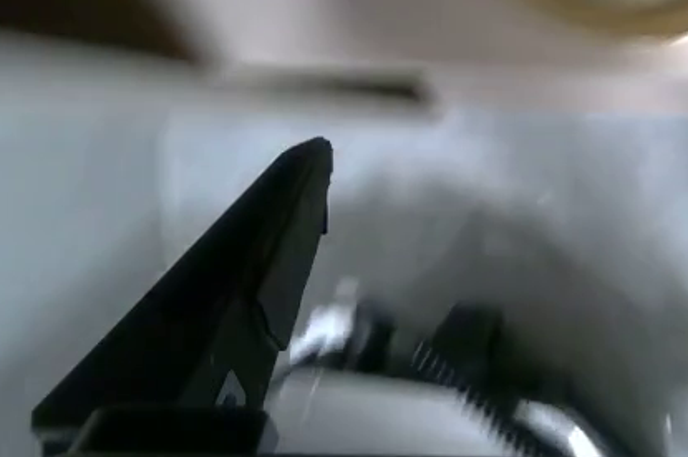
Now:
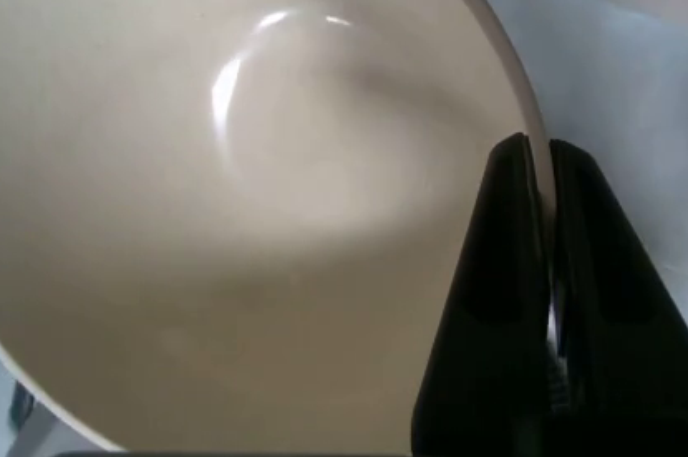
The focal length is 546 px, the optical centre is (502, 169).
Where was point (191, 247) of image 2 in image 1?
out of view
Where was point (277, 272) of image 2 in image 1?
out of view
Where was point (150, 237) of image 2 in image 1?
out of view
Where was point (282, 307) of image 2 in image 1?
out of view
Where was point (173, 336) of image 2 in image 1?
out of view
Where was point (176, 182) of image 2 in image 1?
out of view
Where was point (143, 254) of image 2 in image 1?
out of view
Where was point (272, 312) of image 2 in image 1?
out of view
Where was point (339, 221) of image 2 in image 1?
out of view
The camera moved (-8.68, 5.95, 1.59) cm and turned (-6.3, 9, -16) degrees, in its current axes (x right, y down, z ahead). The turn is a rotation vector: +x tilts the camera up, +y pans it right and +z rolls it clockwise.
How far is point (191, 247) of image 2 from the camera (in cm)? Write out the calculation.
Same point in image 1: out of view, so can't triangulate
Depth by eye ≈ 18.2 cm
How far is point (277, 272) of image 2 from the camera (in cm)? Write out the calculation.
Same point in image 1: out of view, so can't triangulate
Depth by eye ≈ 18.5 cm
